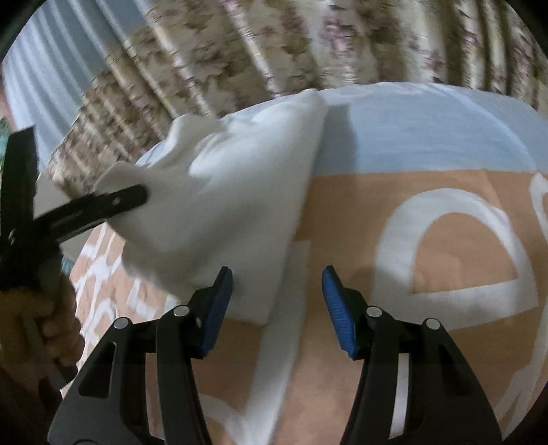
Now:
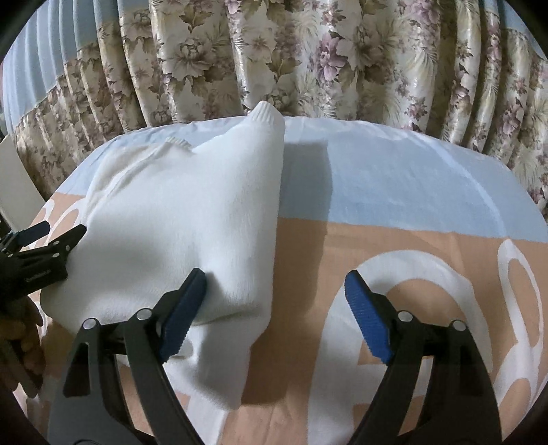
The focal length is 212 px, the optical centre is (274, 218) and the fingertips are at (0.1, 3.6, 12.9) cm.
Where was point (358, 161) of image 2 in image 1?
[382, 117]
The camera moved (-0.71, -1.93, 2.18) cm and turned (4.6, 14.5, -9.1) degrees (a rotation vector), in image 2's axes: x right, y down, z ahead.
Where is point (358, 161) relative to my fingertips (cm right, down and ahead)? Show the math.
Same point in image 1: (382, 117)
Lens distortion: too large to triangulate
Depth ≈ 23.3 cm
Right of the camera ≈ 10.0 cm
Down from the camera ≈ -6.9 cm
From the fingertips = (right, down, depth) − fingertips = (10.0, -6.9, 23.3) − (0.1, 3.6, 12.9) = (9.9, -10.5, 10.4) cm
Is that point where the fingertips would close? no
